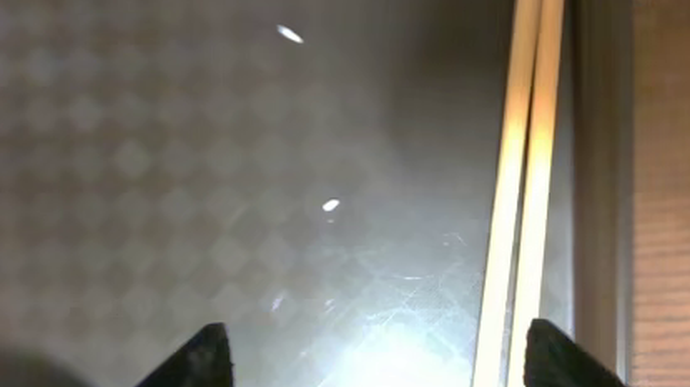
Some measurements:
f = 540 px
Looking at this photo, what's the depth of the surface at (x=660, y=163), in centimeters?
About 16.7cm.

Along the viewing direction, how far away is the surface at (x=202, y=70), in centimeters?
About 19.3cm.

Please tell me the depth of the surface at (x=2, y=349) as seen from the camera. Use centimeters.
About 22.1cm.

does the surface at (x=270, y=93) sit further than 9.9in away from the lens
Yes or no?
No.

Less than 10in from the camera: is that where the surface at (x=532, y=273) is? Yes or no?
Yes.

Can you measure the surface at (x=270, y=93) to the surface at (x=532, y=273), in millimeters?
About 108mm.

